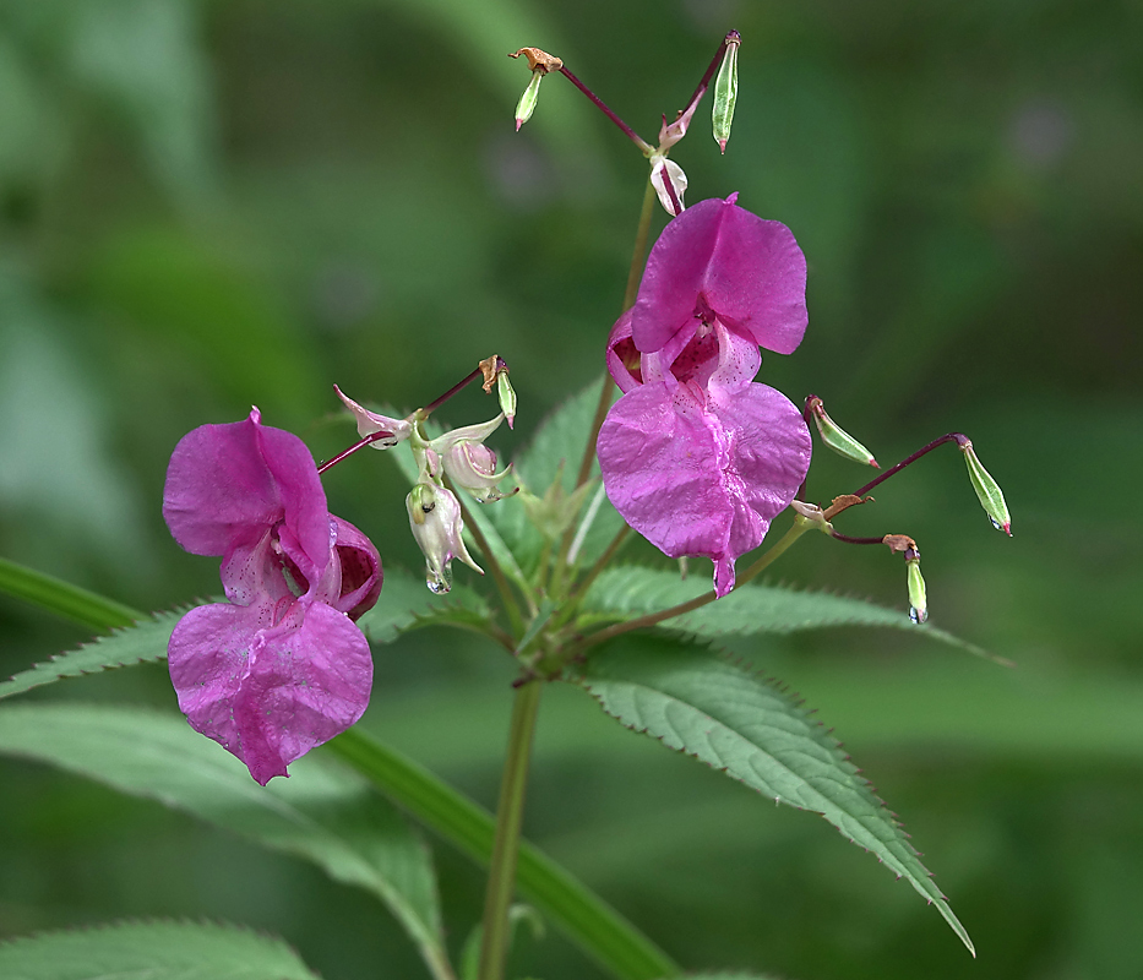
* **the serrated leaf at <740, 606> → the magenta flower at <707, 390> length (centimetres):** 4
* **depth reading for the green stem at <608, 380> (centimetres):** 21
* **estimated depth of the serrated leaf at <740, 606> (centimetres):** 21
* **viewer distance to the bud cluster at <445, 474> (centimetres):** 19
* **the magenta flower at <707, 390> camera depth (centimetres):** 18
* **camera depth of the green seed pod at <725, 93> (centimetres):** 18
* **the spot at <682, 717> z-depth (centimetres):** 19
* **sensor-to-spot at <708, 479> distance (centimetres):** 17
